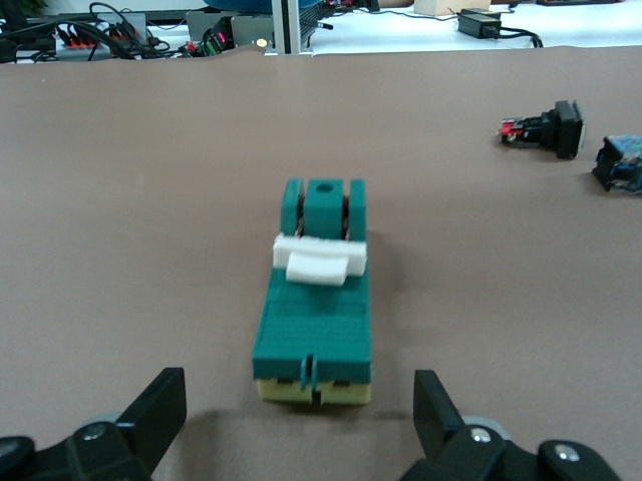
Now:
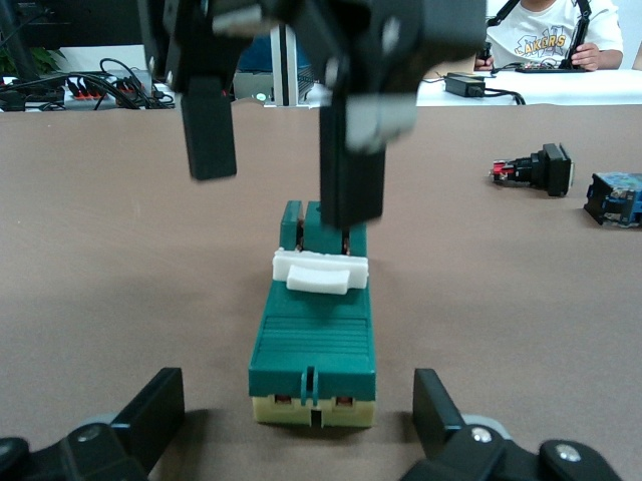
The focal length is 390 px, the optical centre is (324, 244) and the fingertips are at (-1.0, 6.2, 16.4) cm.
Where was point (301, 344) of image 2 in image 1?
[301, 331]
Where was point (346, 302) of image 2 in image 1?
[344, 287]
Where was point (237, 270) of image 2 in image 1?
[240, 244]
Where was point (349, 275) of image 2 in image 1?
[347, 263]
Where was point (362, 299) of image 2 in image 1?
[360, 283]
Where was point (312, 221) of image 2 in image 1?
[312, 202]
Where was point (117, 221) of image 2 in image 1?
[121, 192]
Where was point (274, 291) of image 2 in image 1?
[275, 277]
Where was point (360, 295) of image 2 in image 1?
[358, 280]
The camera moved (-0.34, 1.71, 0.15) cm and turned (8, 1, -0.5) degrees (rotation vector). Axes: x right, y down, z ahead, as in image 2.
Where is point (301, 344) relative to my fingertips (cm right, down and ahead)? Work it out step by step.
Same point in image 1: (301, 331)
Lens distortion: small
Without the rotation = (301, 331) rotated by (-8, -1, 0.5) degrees = (292, 390)
Parallax in y = 390 - 344 = 46 px
Pixels from centre = 390 - 244 = 146 px
Depth = (focal length * move down - pixels from centre * move ahead) / parallax = (390 * 1.71 - 146 * 0.15) / 46 = (666.9 - 21.9) / 46 = 645 / 46 = 14.0 cm
Right of the camera = (x - centre x) * depth / focal length = (301 - 324) * 14.0 / 390 = -0.8 cm
Down from the camera = (y - centre y) * depth / focal length = (344 - 244) * 14.0 / 390 = 3.6 cm
Offset = (right, down, depth) - fingertips = (-0.8, 3.6, 14.0) - (-1.0, 6.2, 16.4) = (0.2, -2.6, -2.4) cm
Between the fingers? no
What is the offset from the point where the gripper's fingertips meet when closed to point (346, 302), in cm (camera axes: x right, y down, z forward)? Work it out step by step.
Same point in image 1: (344, 287)
Lens distortion: small
Without the rotation = (344, 287) rotated by (-8, -1, 0.5) degrees = (337, 343)
Parallax in y = 343 - 302 = 41 px
Pixels from centre = 343 - 244 = 99 px
Depth = (focal length * move down - pixels from centre * move ahead) / parallax = (390 * 1.71 - 99 * 0.15) / 41 = (666.9 - 14.85) / 41 = 652.05 / 41 = 15.9 cm
Right of the camera = (x - centre x) * depth / focal length = (346 - 324) * 15.9 / 390 = 0.9 cm
Down from the camera = (y - centre y) * depth / focal length = (302 - 244) * 15.9 / 390 = 2.4 cm
Offset = (right, down, depth) - fingertips = (0.9, 2.4, 15.9) - (-1.0, 6.2, 16.4) = (1.9, -3.8, -0.5) cm
Between the fingers? no
